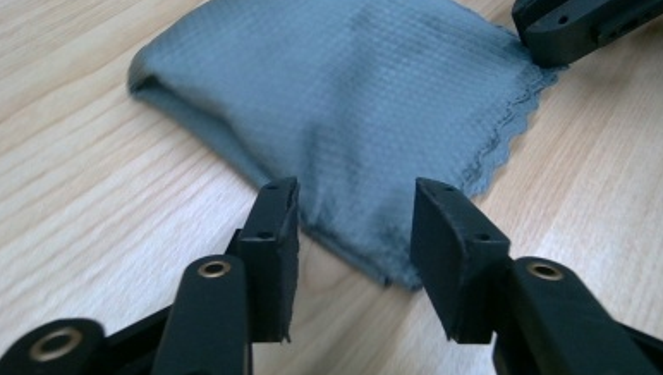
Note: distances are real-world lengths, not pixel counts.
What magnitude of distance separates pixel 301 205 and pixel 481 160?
0.219ft

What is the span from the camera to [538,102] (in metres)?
0.145

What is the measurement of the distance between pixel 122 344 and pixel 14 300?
0.062 m

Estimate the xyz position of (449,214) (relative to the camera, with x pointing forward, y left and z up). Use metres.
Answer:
(0.077, -0.024, -0.005)

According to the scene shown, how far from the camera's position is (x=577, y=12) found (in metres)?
0.131

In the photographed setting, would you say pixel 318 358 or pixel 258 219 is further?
pixel 318 358

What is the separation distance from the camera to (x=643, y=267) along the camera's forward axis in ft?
0.389

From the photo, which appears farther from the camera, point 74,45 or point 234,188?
point 74,45

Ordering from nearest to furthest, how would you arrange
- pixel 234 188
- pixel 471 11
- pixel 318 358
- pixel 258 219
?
pixel 258 219 → pixel 318 358 → pixel 234 188 → pixel 471 11

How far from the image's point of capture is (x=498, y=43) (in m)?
0.152

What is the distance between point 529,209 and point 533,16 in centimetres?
7.6

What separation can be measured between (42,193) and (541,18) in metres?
0.184

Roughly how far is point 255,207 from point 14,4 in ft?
0.491

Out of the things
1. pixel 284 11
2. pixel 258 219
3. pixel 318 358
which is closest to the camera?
pixel 258 219

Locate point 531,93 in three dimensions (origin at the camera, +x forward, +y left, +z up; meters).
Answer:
(0.145, -0.077, 0.036)

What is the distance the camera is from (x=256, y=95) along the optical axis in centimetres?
12.3

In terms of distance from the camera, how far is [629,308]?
0.112 metres

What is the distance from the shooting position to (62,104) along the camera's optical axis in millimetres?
126

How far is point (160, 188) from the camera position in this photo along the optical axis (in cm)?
11.5

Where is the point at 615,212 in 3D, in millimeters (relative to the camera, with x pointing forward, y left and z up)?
(127, -95, -8)

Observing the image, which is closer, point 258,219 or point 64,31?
point 258,219

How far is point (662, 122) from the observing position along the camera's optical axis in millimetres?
148

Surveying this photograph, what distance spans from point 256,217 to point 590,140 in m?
0.130
